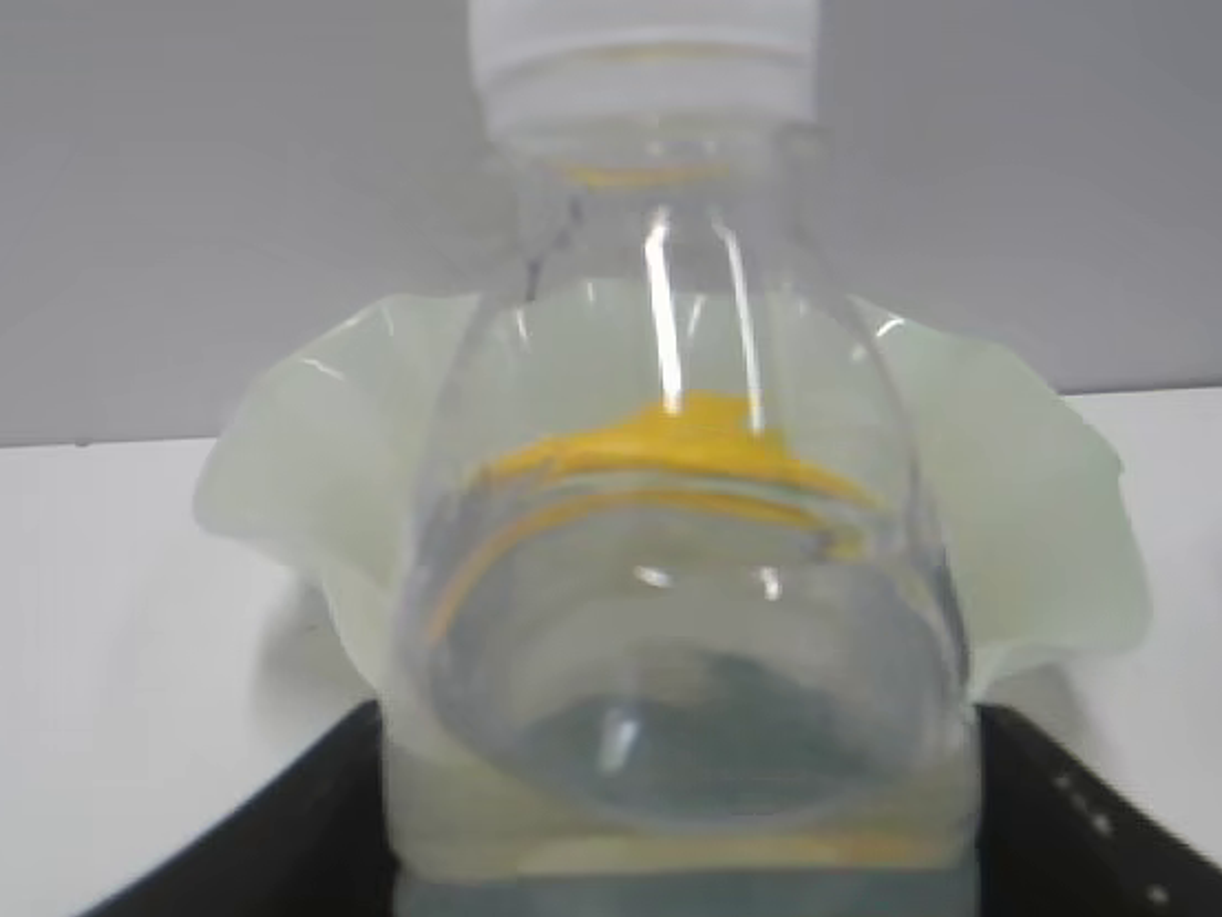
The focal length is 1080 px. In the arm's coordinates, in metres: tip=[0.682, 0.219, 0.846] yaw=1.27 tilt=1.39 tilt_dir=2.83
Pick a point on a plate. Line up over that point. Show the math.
Plate: at (308, 473)
Spot straight below the gripper: below the picture
Gap right in the picture ≈ -0.083 m
Gap up in the picture ≈ 0.137 m
Picture right, in the arm's axes = (cos(yaw), sin(yaw)) = (cos(1.27), sin(1.27)) = (0.296, 0.955)
Picture up, in the arm's axes = (-sin(yaw), cos(yaw)) = (-0.955, 0.296)
Move = gap right * picture right + gap up * picture up = -0.083 * (0.296, 0.955) + 0.137 * (-0.955, 0.296) = (-0.155, -0.039) m
Goal = tip + move = (0.682, 0.219) + (-0.155, -0.039) = (0.527, 0.180) m
Length of the move = sqrt((-0.155)^2 + (-0.039)^2) = 0.160 m
Lined up before moving (within 0.02 m)? 0.160 >= 0.02, so no
